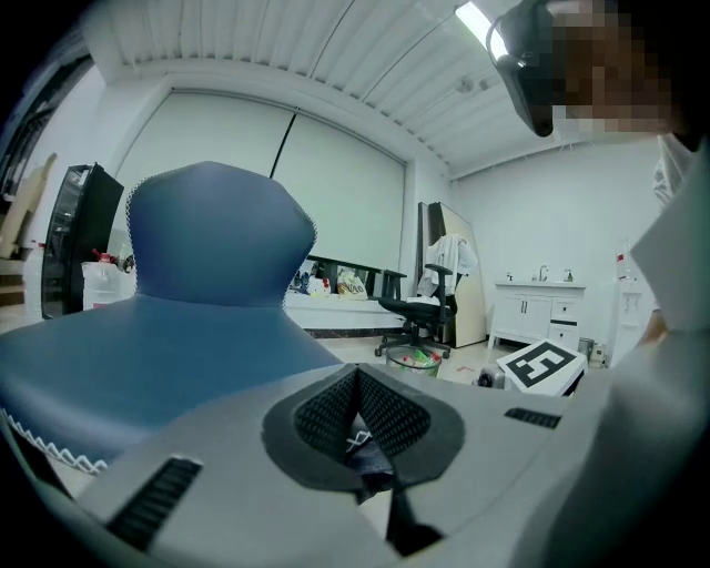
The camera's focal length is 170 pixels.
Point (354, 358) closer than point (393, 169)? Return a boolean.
True
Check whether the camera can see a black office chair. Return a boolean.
True
